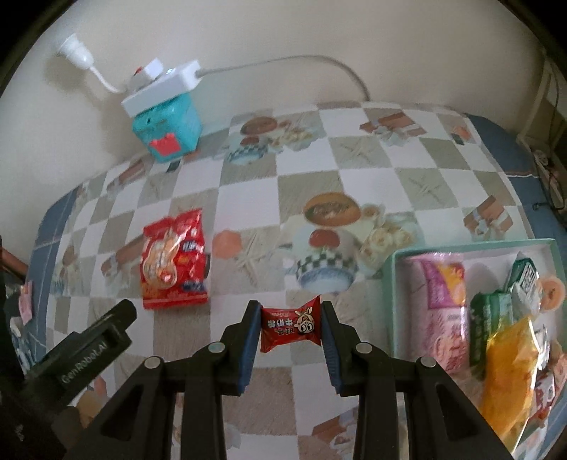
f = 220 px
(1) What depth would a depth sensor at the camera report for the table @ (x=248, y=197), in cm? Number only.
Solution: 21.8
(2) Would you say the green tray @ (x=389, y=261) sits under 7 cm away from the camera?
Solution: No.
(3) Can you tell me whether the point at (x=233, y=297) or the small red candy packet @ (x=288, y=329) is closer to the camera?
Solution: small red candy packet @ (x=288, y=329)
